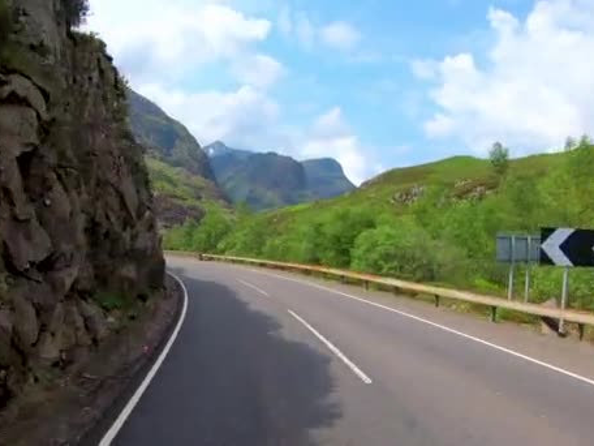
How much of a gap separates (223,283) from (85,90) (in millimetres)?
19842

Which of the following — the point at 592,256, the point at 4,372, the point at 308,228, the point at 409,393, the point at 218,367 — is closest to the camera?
the point at 4,372

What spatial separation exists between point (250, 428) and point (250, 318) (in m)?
12.9

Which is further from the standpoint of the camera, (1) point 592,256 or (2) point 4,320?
(1) point 592,256

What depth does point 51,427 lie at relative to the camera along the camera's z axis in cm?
826

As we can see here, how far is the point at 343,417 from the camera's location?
9.07m

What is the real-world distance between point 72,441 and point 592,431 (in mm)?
5565

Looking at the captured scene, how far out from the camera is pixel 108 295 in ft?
59.2

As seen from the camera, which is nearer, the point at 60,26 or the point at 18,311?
the point at 18,311

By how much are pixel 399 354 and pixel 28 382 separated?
722 cm

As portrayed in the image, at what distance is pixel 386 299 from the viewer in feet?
99.5

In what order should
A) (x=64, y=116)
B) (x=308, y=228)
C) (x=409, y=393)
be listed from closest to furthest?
(x=409, y=393)
(x=64, y=116)
(x=308, y=228)

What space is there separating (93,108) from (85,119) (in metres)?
1.45

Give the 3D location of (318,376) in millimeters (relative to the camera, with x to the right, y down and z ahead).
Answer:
(334, 2382, 12114)

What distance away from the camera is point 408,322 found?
20941mm

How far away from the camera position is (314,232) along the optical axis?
182ft

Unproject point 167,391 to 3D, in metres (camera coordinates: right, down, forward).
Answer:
(-1.78, 2.31, 10.62)

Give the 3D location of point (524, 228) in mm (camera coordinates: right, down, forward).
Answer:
(10546, 273, 36371)

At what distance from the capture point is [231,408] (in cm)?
947

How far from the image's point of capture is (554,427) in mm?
8778

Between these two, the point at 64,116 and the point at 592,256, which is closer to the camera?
the point at 64,116

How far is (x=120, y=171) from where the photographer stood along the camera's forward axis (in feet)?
73.4

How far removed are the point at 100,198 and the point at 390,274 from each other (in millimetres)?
24288
